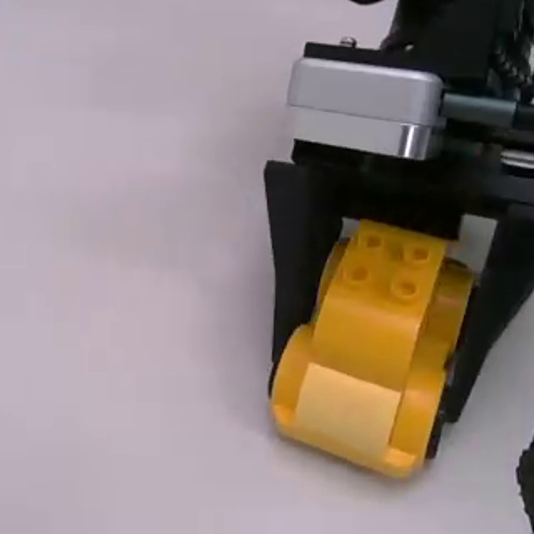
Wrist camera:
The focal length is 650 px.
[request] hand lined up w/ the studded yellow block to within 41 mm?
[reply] Nope.
